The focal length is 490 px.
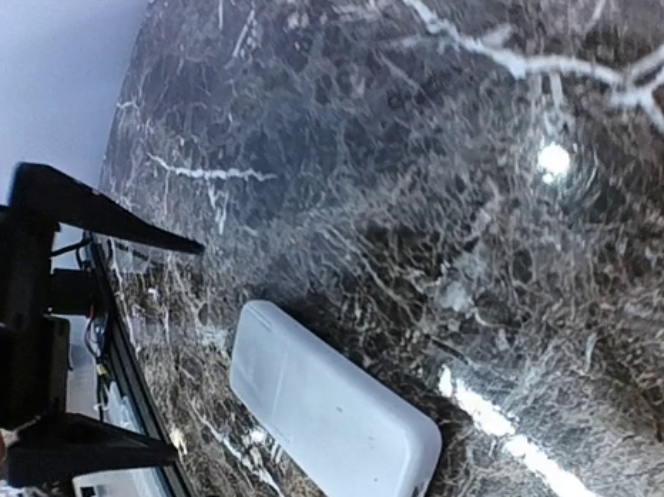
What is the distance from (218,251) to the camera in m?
0.318

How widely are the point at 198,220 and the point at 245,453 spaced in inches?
6.69

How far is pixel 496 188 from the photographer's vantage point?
0.511 ft

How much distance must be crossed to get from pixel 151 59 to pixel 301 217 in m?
0.425

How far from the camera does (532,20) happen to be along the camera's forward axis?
148mm

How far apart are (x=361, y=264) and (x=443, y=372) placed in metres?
0.061

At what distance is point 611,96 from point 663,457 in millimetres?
105

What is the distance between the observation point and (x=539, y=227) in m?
0.142

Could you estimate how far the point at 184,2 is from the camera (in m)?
0.474

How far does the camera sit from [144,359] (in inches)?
17.26

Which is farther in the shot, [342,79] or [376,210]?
[342,79]

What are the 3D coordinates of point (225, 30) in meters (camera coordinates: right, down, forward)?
(-0.086, -0.174, 0.360)

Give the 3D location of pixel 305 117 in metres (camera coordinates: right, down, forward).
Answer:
(-0.014, -0.069, 0.251)

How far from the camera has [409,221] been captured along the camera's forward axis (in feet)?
0.611

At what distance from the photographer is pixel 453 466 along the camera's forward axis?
0.513 feet

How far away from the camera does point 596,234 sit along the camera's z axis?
12.6 cm

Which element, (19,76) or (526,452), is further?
(19,76)

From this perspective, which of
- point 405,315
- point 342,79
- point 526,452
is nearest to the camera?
point 526,452

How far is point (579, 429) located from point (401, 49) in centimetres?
16.5

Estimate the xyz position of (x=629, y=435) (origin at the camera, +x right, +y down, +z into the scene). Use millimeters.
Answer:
(82, 51, 110)

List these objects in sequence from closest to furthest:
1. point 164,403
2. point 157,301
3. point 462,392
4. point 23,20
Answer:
point 462,392, point 164,403, point 157,301, point 23,20

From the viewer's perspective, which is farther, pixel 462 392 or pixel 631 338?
pixel 462 392

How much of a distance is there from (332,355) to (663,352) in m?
0.128
